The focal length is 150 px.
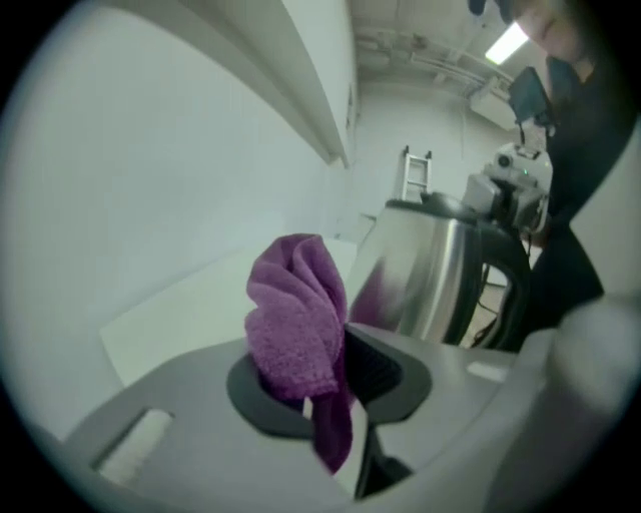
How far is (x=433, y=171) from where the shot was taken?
2034mm

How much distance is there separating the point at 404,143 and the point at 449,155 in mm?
863

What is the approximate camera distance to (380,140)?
2.05 metres

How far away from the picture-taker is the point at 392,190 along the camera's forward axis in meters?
2.28

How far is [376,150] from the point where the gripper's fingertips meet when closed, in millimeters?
2807

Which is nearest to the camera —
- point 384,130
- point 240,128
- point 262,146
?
point 240,128

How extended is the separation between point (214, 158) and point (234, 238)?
0.934 feet

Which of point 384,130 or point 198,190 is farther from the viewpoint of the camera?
point 384,130

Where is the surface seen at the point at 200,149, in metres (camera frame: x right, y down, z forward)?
(-0.327, -0.282, 0.293)

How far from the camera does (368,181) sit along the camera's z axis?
7.562 ft

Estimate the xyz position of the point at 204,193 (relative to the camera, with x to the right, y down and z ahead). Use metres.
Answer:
(-0.336, -0.173, 0.353)

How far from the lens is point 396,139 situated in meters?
1.99

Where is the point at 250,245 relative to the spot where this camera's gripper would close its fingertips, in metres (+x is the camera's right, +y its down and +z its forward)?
(-0.317, -0.088, 0.512)

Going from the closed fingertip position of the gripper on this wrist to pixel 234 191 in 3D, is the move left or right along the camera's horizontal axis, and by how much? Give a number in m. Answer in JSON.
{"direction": "left", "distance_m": 0.311}

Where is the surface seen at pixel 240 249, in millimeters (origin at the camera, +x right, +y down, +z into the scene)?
(-326, -16, 564)

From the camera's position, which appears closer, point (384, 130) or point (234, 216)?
point (234, 216)

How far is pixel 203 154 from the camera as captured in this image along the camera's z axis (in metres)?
0.31

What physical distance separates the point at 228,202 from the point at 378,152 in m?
2.56

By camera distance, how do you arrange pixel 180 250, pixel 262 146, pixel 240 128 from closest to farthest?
pixel 180 250, pixel 240 128, pixel 262 146

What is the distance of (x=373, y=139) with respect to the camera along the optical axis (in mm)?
2061

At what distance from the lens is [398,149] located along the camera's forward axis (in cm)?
204.6

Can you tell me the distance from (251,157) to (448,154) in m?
3.13

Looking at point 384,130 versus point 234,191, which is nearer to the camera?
point 234,191

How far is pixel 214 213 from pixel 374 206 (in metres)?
2.44

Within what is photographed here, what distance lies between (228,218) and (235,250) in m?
0.13

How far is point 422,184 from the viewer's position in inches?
83.18
